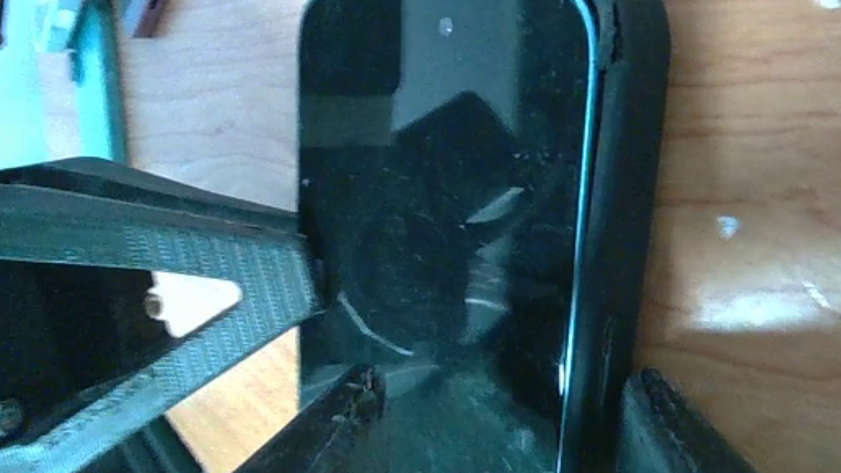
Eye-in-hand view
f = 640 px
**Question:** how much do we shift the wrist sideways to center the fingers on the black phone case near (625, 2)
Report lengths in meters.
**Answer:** right 0.015 metres

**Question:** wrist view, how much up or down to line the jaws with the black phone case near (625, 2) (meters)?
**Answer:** up 0.055 metres

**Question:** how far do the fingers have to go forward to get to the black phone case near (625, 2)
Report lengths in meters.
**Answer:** ~0.013 metres

